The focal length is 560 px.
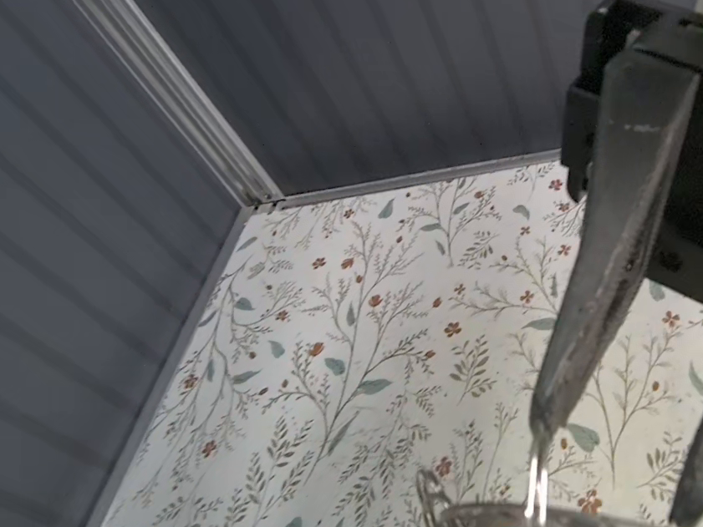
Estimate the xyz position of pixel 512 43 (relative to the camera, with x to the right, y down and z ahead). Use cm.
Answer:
(18.1, -23.4, 61.0)

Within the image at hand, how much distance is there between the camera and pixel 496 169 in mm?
663

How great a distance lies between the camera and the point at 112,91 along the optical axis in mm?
739

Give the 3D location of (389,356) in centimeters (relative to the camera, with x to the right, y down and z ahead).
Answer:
(4.2, 8.6, 57.6)

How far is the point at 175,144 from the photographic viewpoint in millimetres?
808

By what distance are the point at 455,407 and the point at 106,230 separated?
43.0cm

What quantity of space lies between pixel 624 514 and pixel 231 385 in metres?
0.420

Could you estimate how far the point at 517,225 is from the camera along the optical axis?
592 millimetres

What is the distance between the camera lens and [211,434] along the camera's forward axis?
628 mm

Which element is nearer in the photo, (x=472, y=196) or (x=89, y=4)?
(x=472, y=196)

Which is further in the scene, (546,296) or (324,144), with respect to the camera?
(324,144)

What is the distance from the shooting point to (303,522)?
515 mm

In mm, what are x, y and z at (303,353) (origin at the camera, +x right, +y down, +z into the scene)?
(-40, 87, 632)

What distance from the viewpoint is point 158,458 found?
644mm

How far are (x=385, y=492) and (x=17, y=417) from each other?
34.5 cm

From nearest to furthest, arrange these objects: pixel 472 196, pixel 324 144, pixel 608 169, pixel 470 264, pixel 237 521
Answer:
pixel 608 169 < pixel 237 521 < pixel 470 264 < pixel 472 196 < pixel 324 144

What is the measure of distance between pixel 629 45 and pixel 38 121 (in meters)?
0.654

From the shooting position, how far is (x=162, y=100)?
790 mm

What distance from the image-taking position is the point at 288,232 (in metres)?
0.778

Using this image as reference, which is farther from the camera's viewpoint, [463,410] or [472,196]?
[472,196]

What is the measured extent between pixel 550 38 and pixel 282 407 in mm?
461

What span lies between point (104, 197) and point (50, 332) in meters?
0.145

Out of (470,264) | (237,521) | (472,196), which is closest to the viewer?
(237,521)
